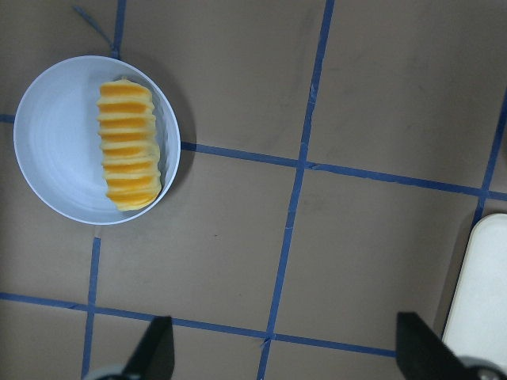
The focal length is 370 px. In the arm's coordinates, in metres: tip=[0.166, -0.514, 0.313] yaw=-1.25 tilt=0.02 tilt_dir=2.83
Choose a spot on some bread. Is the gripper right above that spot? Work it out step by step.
Bread: pixel (128, 144)
Spot straight below the gripper: (268, 208)
Gap right in the picture ≈ -0.159 m
Gap up in the picture ≈ 0.085 m
Picture right, in the arm's axes = (cos(yaw), sin(yaw)) = (cos(-1.25), sin(-1.25)) = (0.315, -0.949)
Picture up, in the arm's axes = (-sin(yaw), cos(yaw)) = (0.949, 0.315)
Move = gap right * picture right + gap up * picture up = -0.159 * (0.315, -0.949) + 0.085 * (0.949, 0.315) = (0.031, 0.178) m
Goal = tip + move = (0.166, -0.514) + (0.031, 0.178) = (0.197, -0.336) m
Length of the move = sqrt(0.031^2 + 0.178^2) = 0.181 m
Lined up (within 0.02 m)? 0.181 >= 0.02, so no
